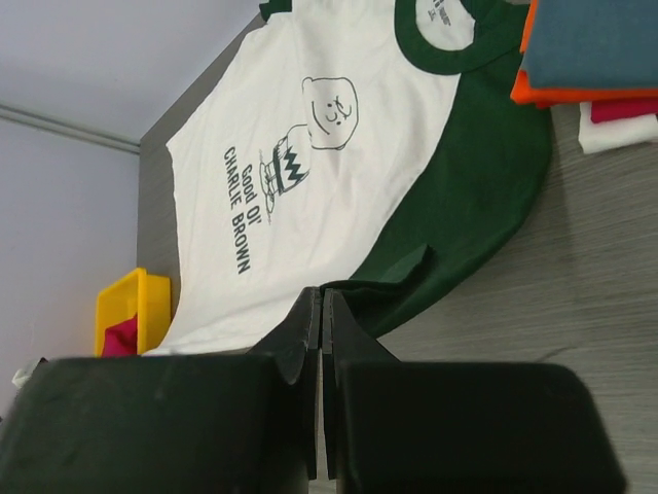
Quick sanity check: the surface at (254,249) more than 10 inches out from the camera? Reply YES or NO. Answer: YES
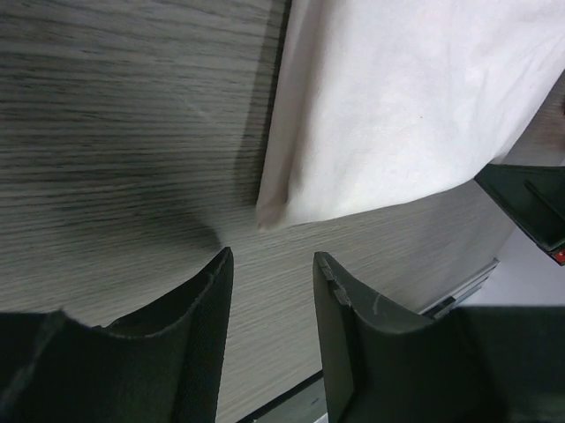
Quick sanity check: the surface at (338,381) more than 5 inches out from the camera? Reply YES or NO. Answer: NO
